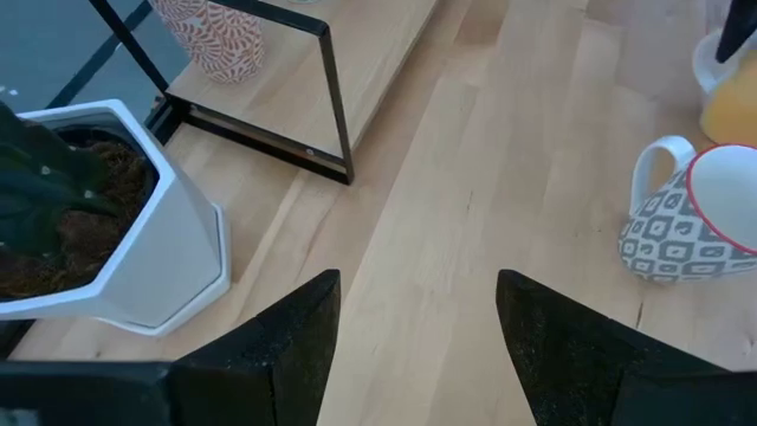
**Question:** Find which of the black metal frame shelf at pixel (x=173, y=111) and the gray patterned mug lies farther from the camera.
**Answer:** the black metal frame shelf

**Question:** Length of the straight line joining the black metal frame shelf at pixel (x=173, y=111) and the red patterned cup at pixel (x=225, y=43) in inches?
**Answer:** 4.6 inches

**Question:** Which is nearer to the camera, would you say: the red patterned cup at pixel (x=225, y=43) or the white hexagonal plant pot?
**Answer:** the white hexagonal plant pot

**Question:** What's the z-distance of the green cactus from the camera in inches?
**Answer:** 7.4 inches

